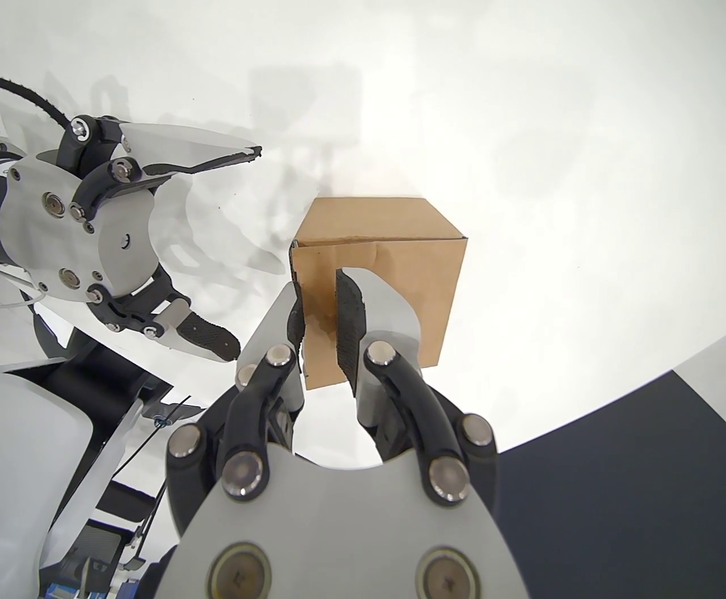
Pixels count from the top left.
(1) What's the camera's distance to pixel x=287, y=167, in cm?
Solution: about 18.6 centimetres
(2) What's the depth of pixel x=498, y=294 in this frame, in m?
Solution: about 0.235 metres
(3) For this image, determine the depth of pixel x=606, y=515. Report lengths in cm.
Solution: about 27.9 centimetres
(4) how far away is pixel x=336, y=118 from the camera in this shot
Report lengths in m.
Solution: about 0.171 metres
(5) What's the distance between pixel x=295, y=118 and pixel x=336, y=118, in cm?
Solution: about 2.6 centimetres
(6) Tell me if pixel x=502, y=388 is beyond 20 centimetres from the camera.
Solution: yes
